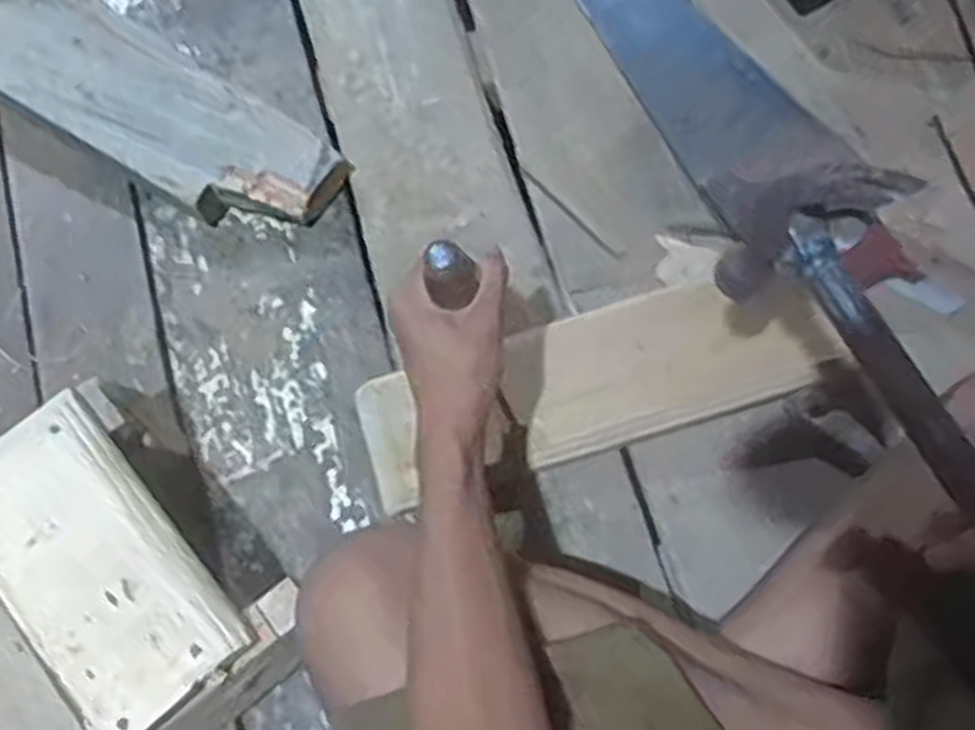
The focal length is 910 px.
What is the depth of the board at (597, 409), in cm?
69.6
